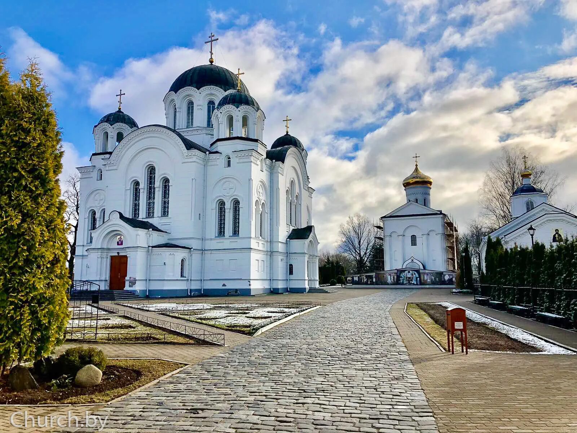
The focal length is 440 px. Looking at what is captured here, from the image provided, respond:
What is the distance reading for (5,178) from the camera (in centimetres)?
729

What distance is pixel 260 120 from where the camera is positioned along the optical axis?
3959 centimetres

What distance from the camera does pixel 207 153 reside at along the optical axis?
35750 millimetres

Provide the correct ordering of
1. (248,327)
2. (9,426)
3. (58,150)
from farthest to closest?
1. (248,327)
2. (58,150)
3. (9,426)

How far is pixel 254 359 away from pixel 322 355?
58.6 inches

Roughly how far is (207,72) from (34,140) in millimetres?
35656

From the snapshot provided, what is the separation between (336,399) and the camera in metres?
6.28

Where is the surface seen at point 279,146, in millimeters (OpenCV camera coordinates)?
(-994, -7579, 47969)

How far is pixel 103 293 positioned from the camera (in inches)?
1161

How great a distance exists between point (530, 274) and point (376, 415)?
15574 millimetres

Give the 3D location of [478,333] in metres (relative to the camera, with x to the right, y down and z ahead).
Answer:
(5.61, 3.46, 13.13)

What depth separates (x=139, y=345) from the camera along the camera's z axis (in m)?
10.9

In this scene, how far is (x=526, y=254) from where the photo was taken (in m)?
19.5

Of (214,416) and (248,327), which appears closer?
(214,416)

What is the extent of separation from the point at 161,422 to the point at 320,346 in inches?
229

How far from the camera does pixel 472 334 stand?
42.6 ft

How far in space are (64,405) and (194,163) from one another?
1167 inches

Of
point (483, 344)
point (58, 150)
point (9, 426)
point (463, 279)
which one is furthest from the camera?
point (463, 279)

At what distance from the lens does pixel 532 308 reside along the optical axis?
17219mm

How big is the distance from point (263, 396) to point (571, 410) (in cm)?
406

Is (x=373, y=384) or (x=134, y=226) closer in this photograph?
(x=373, y=384)

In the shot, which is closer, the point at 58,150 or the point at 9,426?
the point at 9,426

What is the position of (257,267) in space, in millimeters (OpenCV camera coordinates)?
(-2424, 3993, 34500)
